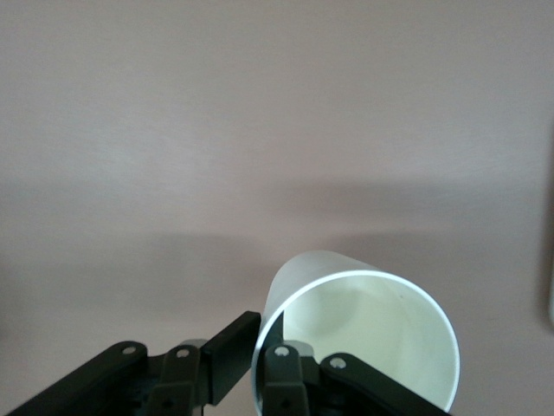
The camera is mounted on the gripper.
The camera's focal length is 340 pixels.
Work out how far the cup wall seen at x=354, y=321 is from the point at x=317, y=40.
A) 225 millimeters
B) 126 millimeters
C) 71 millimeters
A
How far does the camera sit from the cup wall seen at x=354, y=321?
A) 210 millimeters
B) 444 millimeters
A
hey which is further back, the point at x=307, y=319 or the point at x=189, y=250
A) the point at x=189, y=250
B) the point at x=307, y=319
A
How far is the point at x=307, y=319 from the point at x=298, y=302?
14 millimeters
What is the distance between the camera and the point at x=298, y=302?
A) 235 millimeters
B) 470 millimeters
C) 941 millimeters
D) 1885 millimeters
A
